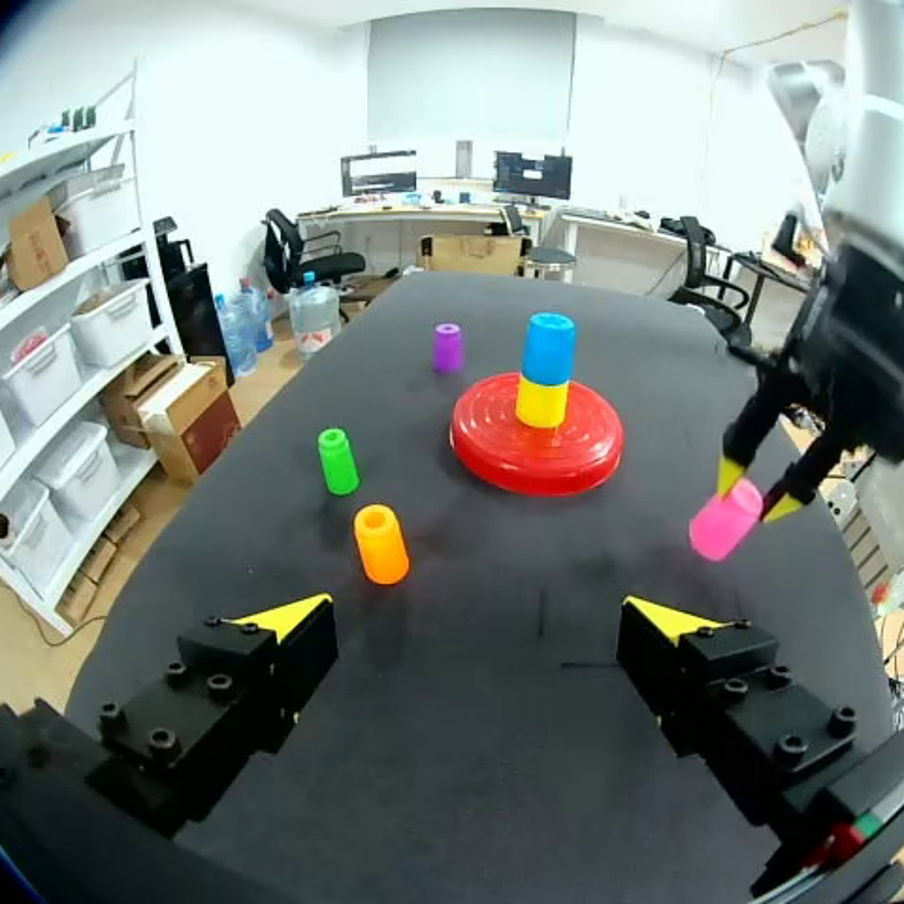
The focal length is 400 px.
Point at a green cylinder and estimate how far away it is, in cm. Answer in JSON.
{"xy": [339, 469], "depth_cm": 31.3}
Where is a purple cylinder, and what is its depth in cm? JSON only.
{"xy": [449, 338], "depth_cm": 47.9}
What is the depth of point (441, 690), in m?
0.209
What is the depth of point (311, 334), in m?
2.101
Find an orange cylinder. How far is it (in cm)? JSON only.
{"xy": [377, 528], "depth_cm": 25.0}
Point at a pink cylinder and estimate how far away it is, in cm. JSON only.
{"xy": [729, 516], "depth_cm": 24.5}
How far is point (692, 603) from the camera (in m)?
0.257
